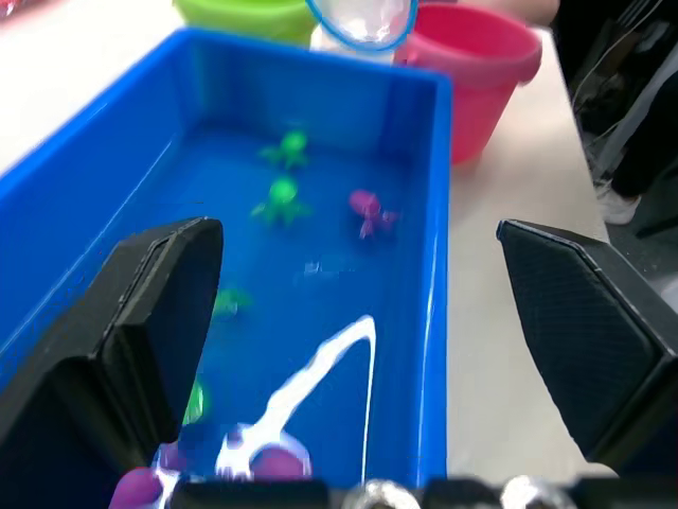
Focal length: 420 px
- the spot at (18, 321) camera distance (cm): 20.2
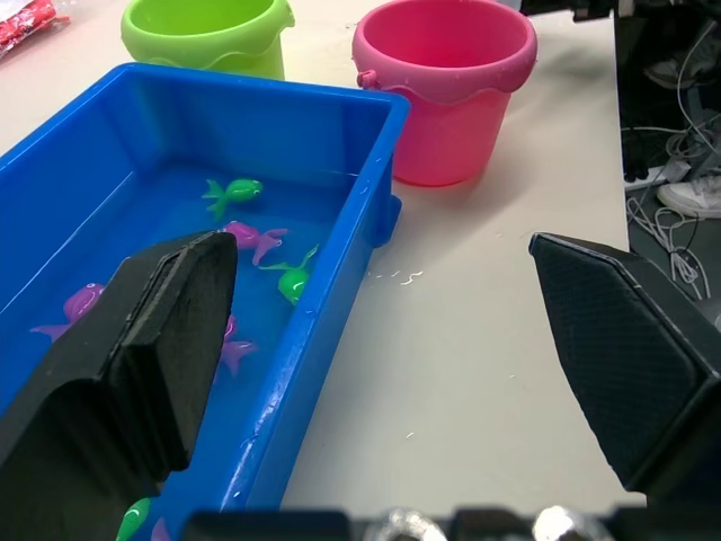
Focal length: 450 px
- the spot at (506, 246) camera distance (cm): 28.7
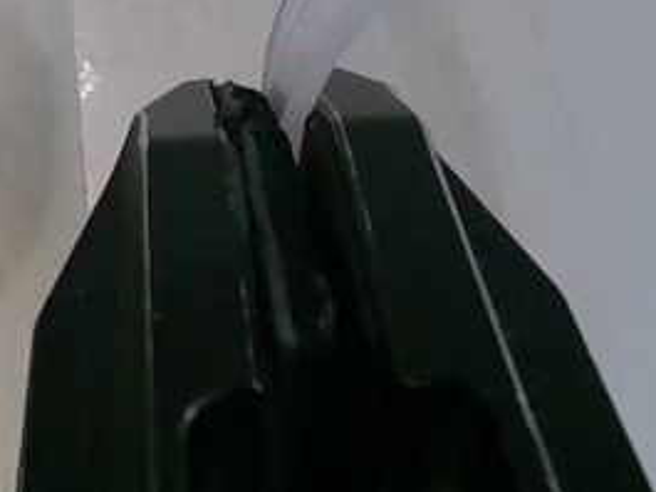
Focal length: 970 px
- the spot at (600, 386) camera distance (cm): 6.6
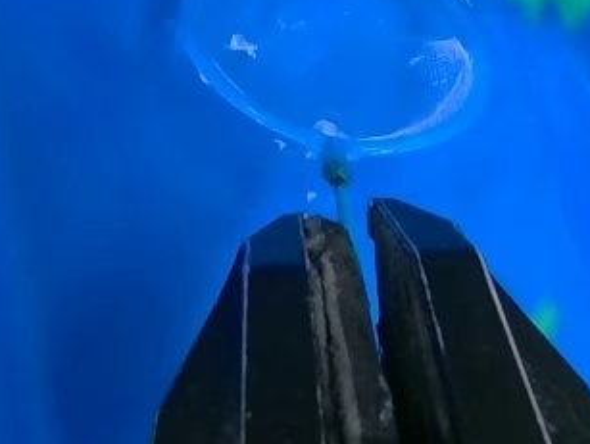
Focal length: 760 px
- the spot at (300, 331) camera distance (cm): 6.7
